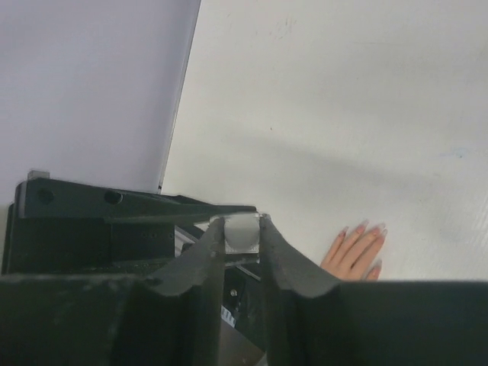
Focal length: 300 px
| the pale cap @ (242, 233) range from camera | 5.0 inches. |
